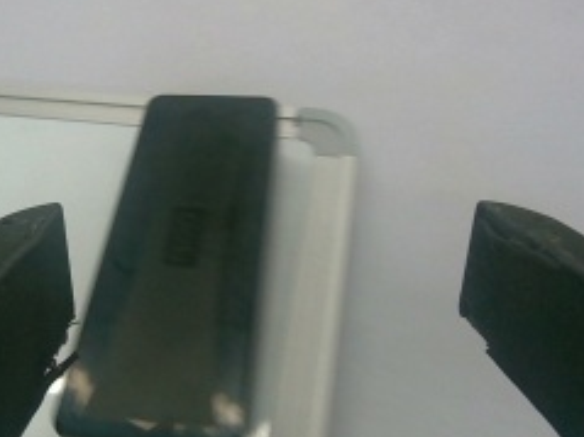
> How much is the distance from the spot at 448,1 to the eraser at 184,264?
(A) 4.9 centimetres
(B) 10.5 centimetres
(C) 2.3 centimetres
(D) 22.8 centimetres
D
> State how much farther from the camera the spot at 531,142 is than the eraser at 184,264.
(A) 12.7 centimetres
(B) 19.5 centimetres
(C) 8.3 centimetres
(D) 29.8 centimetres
C
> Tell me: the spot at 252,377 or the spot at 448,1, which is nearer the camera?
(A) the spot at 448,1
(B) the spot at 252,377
B
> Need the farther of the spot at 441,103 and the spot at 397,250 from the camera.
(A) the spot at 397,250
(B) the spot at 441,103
B
